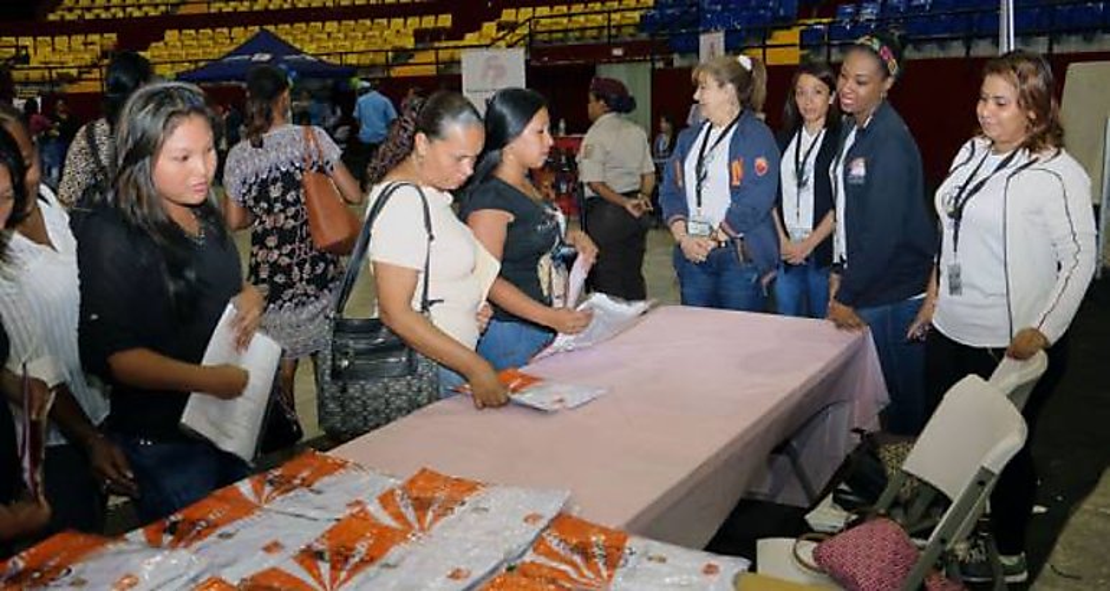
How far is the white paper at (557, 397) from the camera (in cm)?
226.8
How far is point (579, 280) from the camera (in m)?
2.912
